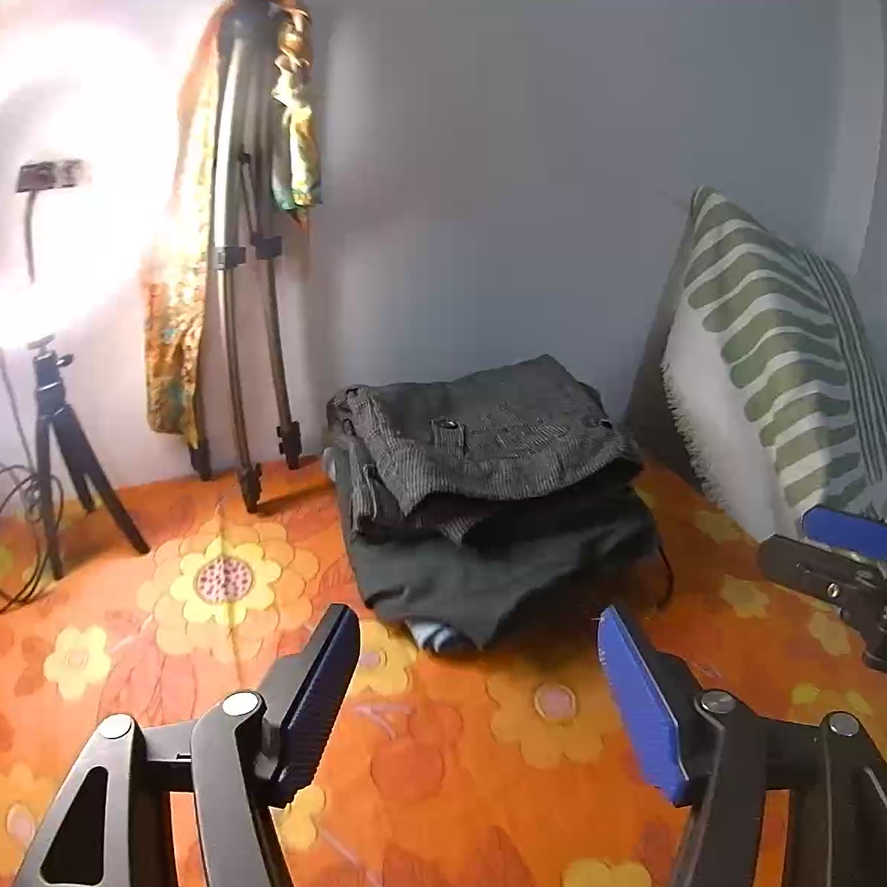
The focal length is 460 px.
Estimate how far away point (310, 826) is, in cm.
20.6
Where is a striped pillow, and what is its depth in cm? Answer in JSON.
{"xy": [777, 310], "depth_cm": 49.7}
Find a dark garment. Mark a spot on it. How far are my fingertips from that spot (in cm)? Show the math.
Where the fingertips would meet: pixel (480, 612), depth ≈ 13.1 cm
Dark garment: pixel (444, 458), depth ≈ 35.9 cm
Ahead = object depth − fingertip depth = 35.9 − 13.1 = 22.8 cm
Right of the fingertips ≈ -2.9 cm
Down from the fingertips ≈ -6.1 cm
Total distance = √(ahead² + right² + down²) = √(22.8² + (-2.9)² + (-6.1)²) = 23.8 cm
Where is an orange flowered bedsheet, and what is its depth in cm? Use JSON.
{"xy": [477, 820], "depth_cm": 22.7}
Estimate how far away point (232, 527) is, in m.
0.402
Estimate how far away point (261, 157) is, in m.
0.289
